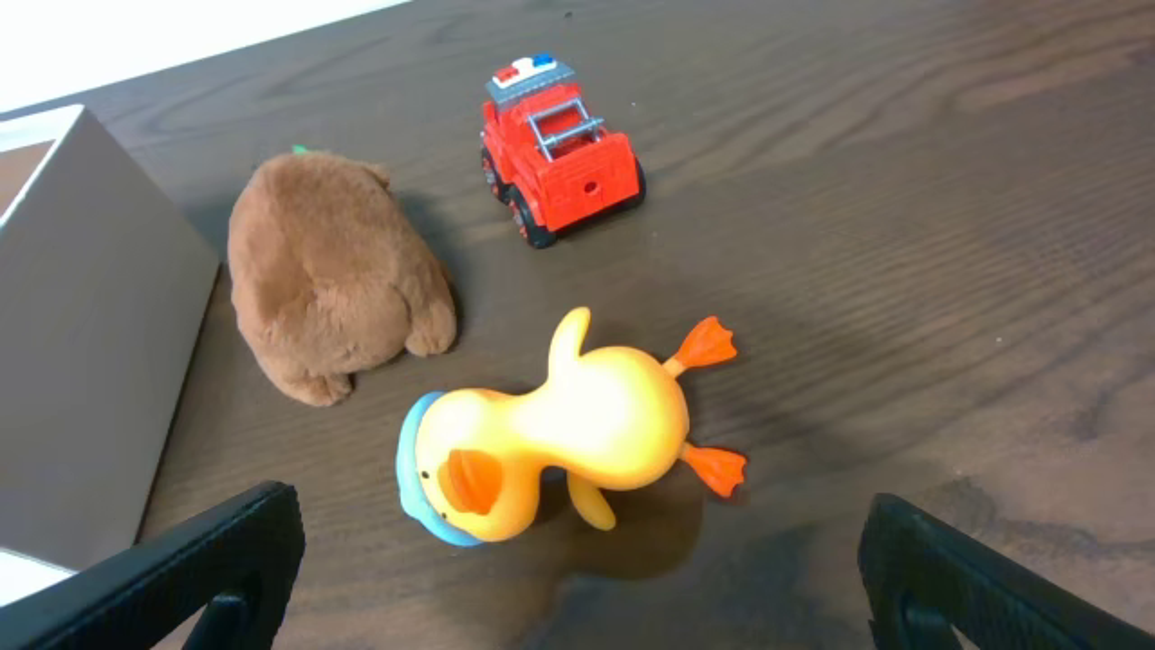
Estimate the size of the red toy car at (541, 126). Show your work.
True size ≈ 8.1 cm
Opposite edges: (512, 64), (584, 218)
Size in pixels = √((584 − 512)² + (218 − 64)²) = 170 px
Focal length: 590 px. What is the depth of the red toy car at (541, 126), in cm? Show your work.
Depth = focal length × true size ÷ size in pixels = 590 × 8.1 ÷ 170 = 28.1 cm
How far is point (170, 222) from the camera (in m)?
0.300
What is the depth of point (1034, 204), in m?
0.269
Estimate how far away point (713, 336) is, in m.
0.219
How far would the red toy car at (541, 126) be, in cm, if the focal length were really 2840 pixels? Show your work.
Depth = focal length × true size ÷ size in pixels = 2840 × 8.1 ÷ 170 = 135.3 cm
